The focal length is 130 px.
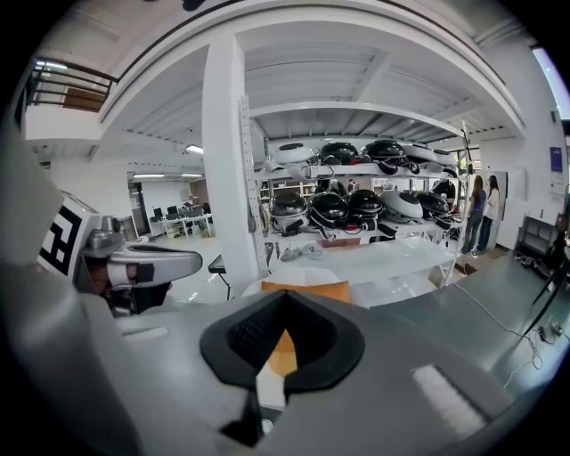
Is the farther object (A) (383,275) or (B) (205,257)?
(B) (205,257)

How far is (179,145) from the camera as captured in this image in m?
2.554

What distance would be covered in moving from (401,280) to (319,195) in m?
1.119

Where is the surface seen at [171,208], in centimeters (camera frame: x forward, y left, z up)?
(431.1, 452.4, 65.3)

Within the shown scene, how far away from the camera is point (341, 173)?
2.413ft

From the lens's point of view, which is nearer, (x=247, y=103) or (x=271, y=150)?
(x=247, y=103)

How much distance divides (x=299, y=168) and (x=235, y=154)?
378mm

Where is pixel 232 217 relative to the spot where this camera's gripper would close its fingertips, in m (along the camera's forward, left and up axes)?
(0.677, 0.322, 0.100)

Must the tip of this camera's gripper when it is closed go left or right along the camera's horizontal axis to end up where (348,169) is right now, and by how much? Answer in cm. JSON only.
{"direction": "right", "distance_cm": 37.2}

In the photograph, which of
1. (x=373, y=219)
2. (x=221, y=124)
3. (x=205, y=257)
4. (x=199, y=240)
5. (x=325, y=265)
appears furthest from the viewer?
(x=199, y=240)

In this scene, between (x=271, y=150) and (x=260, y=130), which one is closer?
(x=260, y=130)

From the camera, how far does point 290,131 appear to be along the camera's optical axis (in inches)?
42.25

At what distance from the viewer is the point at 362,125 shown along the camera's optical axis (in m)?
0.906

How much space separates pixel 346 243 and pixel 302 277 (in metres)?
0.884

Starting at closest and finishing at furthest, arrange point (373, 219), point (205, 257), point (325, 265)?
point (373, 219) → point (325, 265) → point (205, 257)

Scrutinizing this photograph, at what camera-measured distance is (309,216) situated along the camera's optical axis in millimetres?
987

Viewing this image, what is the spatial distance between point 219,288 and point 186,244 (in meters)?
3.003

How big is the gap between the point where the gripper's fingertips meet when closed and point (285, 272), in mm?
803

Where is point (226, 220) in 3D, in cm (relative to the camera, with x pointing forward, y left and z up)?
(79.1, 37.3, 3.1)

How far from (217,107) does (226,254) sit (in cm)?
94.0

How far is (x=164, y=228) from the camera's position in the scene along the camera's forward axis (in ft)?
15.364

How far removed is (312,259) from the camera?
130.7 centimetres

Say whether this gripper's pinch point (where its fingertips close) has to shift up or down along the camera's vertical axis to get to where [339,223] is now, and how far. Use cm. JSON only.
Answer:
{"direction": "up", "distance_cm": 6.3}

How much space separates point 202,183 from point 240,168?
553.7 centimetres

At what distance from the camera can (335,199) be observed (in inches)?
37.92

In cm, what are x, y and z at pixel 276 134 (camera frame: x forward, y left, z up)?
(114.1, 10.1, 86.2)

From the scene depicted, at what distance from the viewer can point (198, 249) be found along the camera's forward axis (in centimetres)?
333.9
